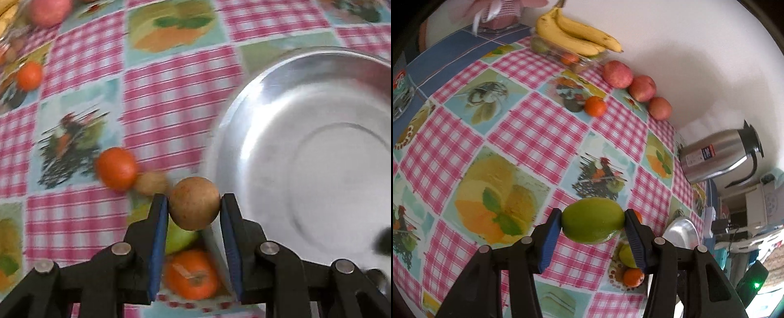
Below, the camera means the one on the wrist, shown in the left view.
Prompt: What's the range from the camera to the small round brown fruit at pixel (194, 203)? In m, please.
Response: 0.116 m

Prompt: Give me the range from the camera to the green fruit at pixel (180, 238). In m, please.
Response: 0.156 m

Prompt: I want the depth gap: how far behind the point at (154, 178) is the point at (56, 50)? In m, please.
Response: 0.112 m

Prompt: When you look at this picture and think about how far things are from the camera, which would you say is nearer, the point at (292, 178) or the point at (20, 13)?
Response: the point at (292, 178)

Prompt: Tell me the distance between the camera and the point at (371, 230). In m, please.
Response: 0.157 m

